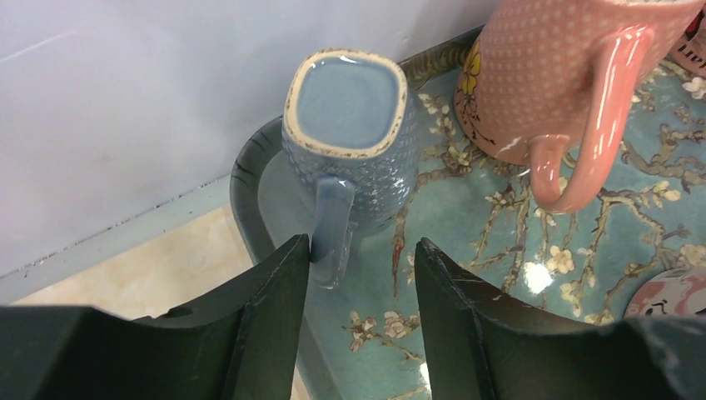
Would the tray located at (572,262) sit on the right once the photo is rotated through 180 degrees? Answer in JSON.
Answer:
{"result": "no"}
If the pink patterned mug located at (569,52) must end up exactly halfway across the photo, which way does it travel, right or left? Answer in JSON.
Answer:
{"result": "left"}
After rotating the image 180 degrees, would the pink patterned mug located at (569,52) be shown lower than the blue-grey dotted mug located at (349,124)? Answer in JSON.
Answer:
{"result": "yes"}
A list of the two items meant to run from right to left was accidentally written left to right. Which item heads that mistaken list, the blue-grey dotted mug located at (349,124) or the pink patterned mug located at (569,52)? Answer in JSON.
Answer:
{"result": "the blue-grey dotted mug"}
